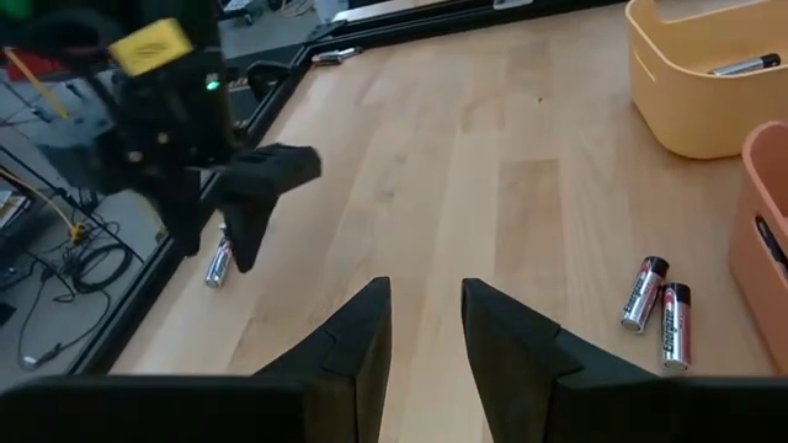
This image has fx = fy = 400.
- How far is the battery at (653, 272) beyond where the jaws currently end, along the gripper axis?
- Estimated 118mm.
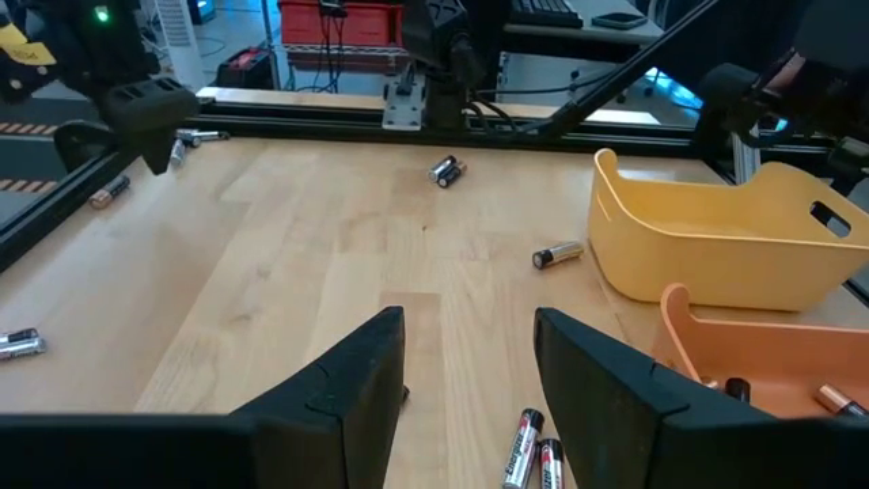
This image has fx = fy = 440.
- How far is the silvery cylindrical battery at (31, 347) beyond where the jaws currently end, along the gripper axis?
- Estimated 149mm.
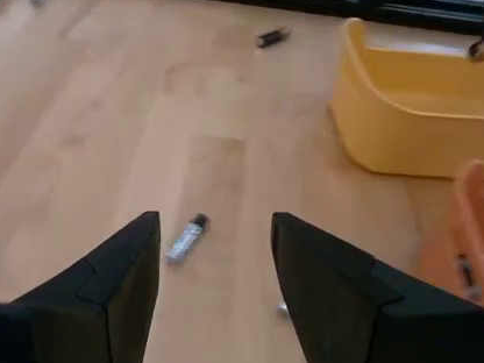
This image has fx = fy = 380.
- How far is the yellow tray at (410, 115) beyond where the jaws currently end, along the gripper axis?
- Estimated 168mm.
